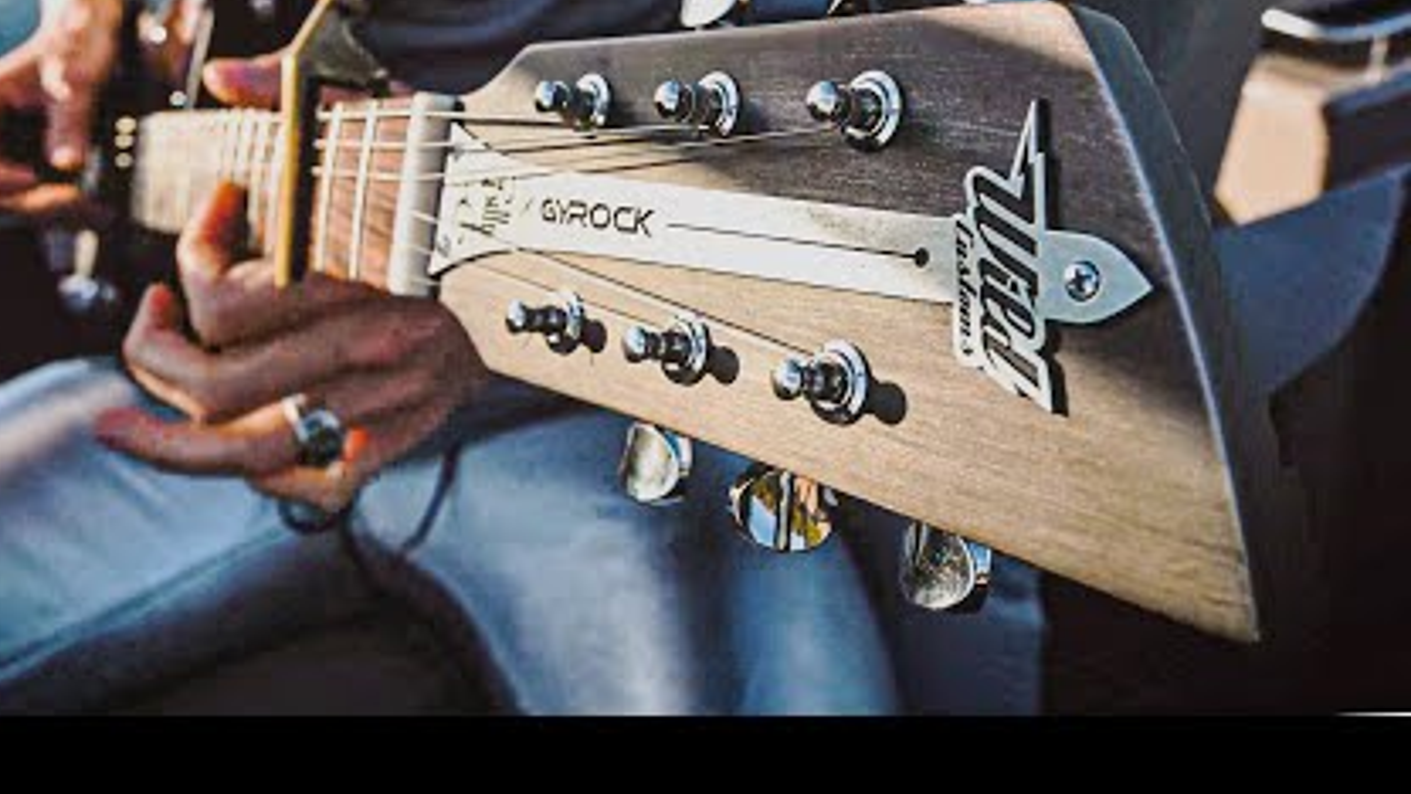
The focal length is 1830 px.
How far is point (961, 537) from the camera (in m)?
0.381
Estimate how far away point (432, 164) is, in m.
0.495
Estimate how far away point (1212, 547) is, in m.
0.340
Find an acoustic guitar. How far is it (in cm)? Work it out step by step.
Pixel: (822, 266)
Endpoints: (120, 123), (1260, 408)
Size in pixels = √((1260 - 120)² + (408 - 123)²) = 1175 px
Actual size ≈ 25.2 cm
Depth = focal length · actual size / size in pixels = 1830 · 25.2 / 1175 = 39.2 cm
